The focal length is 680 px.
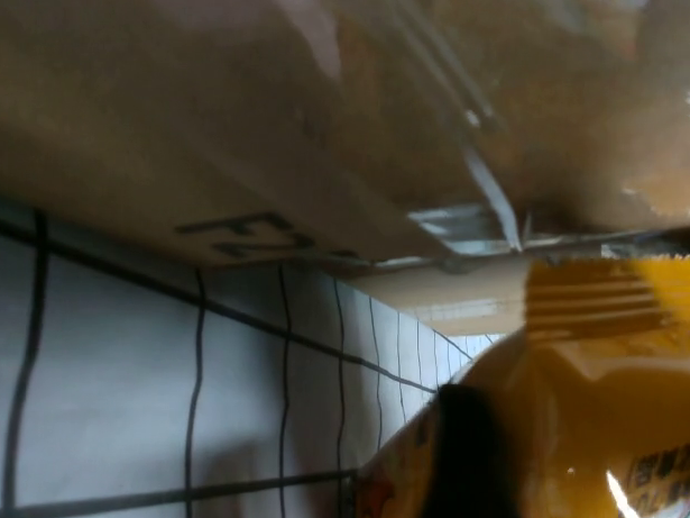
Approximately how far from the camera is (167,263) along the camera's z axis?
0.456 ft

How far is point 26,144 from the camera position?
0.269ft

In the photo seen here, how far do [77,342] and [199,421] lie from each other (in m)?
0.041

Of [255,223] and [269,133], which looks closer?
[269,133]

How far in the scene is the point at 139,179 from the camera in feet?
0.305

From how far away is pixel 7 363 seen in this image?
98 mm

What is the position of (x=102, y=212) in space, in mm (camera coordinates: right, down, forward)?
(-38, -7, 106)

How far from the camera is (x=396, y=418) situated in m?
0.306

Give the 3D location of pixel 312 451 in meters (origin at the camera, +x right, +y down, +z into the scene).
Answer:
(-0.010, 0.058, 0.205)

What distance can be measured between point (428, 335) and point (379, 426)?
134mm

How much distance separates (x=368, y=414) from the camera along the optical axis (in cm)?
26.4

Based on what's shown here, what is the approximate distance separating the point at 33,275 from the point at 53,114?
0.123ft

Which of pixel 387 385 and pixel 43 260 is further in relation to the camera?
pixel 387 385

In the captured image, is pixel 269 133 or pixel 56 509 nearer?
pixel 269 133

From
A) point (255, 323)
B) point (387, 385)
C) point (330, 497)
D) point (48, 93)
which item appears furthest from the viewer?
point (387, 385)

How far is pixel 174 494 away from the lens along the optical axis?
13.3 cm

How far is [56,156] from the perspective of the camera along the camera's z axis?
3.37 inches

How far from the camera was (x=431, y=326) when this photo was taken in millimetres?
375

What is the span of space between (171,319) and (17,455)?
0.150ft

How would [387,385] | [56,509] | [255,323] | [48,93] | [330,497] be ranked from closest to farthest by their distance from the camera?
[48,93] < [56,509] < [255,323] < [330,497] < [387,385]

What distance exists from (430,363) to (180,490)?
0.910 feet

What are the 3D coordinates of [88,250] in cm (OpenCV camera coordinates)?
(-4.4, -0.2, 11.7)
